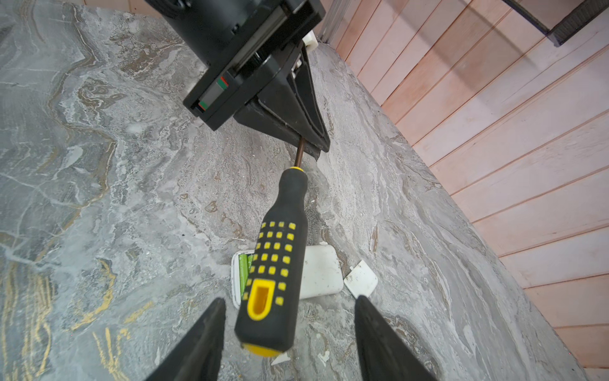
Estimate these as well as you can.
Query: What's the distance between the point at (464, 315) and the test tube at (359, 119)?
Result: no test tube in this image
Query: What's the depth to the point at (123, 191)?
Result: 9.2 inches
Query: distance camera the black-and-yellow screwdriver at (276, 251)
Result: 4.0 inches
